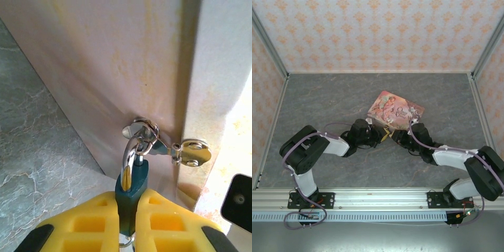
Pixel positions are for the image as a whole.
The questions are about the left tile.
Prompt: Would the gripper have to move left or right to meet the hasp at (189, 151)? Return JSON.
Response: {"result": "right"}

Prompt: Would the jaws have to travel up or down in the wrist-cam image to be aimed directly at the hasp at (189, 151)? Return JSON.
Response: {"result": "up"}

